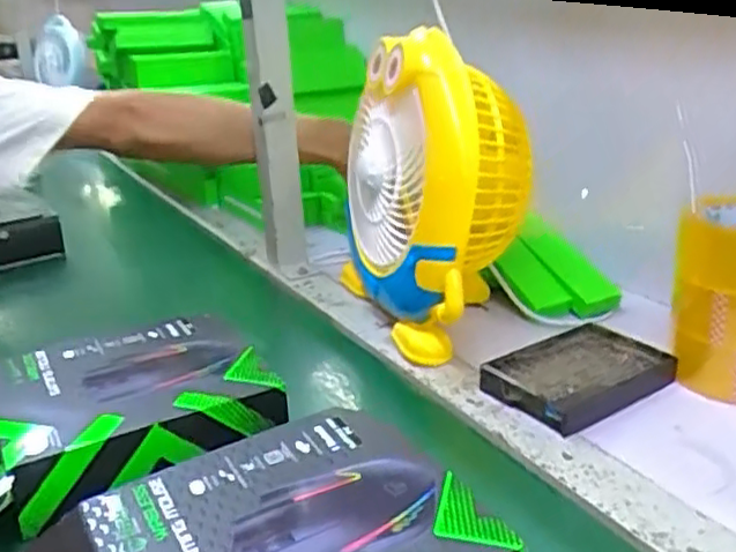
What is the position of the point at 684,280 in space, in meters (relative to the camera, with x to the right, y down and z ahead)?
(0.241, 0.003, 0.570)

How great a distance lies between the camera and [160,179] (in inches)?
43.79

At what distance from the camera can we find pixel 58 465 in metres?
0.45

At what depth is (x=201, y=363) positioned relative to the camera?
557 mm

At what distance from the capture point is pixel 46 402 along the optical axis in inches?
19.87

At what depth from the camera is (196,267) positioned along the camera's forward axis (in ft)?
3.04

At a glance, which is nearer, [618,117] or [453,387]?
[453,387]

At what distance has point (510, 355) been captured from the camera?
612mm

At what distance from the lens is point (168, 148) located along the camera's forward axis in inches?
32.46

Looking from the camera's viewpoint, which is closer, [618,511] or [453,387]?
[618,511]

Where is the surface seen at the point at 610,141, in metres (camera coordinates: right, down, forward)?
(0.356, -0.197, 1.098)

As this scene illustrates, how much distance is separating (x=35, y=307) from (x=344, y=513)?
570mm

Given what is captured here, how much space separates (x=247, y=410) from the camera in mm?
508

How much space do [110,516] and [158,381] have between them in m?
0.14

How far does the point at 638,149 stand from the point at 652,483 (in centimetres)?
74.8

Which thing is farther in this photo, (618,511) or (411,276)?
(411,276)

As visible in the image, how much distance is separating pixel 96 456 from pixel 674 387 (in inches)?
16.89

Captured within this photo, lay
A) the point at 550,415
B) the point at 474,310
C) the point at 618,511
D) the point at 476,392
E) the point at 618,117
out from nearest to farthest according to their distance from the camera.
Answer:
the point at 618,511, the point at 550,415, the point at 476,392, the point at 474,310, the point at 618,117

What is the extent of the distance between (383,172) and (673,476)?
341mm

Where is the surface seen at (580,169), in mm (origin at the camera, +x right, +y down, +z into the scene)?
(319, -161, 1125)

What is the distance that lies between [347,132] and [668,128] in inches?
23.24

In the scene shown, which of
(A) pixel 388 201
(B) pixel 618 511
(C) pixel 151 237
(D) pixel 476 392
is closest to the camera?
(B) pixel 618 511

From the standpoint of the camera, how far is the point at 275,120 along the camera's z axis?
0.81 metres
